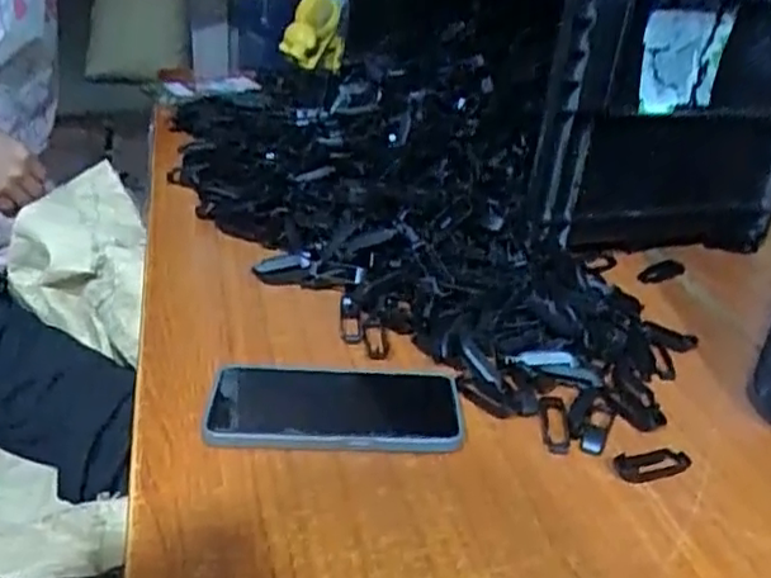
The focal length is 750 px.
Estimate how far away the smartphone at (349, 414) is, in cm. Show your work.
Edges: (207, 404), (461, 413)
Physical size across the view ≈ 16.9 cm
Size in the image = √((461 - 207)² + (413 - 404)²) = 254 px
Depth = focal length · physical size / size in the image = 750 · 16.9 / 254 = 49.9 cm
